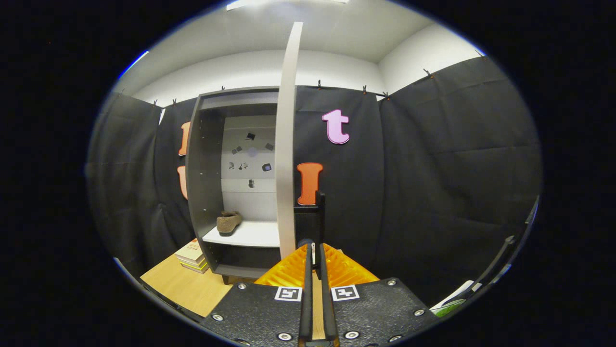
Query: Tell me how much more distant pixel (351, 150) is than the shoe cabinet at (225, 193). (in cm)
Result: Around 32.0 cm.
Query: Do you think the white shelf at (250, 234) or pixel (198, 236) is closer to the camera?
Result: Pixel (198, 236).
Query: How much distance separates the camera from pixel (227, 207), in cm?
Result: Around 69.1 cm.
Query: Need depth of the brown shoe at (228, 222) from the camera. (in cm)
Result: Around 49.8 cm.
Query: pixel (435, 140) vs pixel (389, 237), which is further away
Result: Pixel (389, 237).
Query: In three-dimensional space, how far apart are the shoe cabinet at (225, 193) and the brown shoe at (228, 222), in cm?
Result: Around 24.2 cm.
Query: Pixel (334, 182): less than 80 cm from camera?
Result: No.
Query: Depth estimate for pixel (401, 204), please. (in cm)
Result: Around 92.2 cm.
